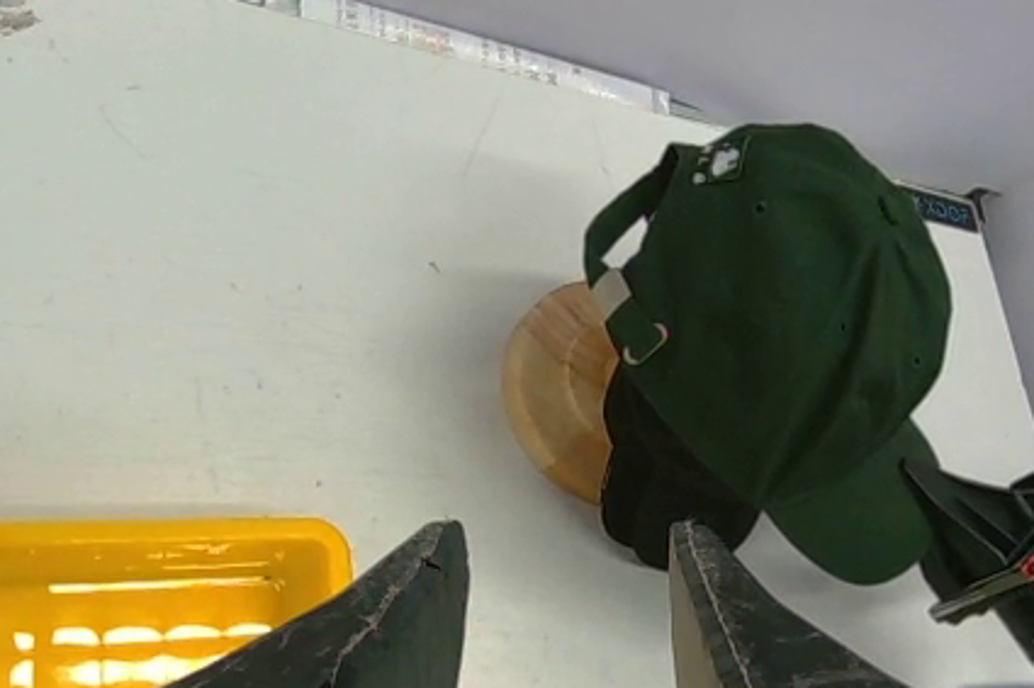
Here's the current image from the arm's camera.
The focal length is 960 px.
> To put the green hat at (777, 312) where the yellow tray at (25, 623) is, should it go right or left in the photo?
Left.
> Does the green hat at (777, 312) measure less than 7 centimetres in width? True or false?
False.
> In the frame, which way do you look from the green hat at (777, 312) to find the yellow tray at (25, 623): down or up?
Down.
